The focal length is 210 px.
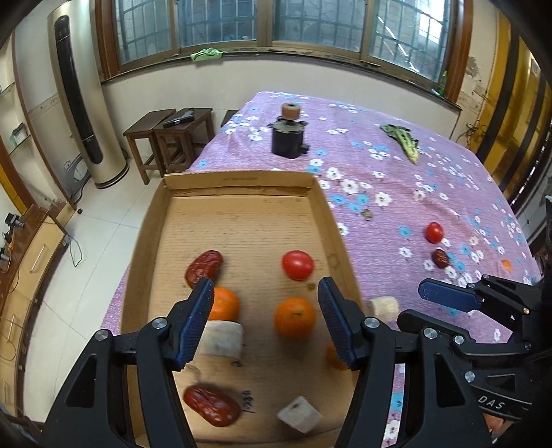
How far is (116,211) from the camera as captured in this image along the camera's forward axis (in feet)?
4.25

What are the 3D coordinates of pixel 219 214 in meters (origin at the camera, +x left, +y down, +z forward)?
(0.057, -0.015, 0.262)

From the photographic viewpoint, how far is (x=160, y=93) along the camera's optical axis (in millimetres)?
1209

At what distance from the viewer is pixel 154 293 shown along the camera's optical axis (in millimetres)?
190

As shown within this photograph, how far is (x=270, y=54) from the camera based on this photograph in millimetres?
955

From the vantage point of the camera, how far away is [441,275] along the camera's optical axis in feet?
0.71

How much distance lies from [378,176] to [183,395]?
0.40 meters

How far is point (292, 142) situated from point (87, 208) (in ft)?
5.89

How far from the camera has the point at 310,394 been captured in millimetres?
141

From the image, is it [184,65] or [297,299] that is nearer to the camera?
[297,299]

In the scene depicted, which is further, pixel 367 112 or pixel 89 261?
pixel 89 261

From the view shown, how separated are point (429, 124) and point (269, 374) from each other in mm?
1630

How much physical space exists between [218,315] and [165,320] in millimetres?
95

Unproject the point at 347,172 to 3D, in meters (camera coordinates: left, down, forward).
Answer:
(-0.140, -0.091, 0.338)

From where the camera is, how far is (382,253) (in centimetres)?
24.1

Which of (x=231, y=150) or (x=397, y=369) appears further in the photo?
(x=231, y=150)

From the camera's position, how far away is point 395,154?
0.41m
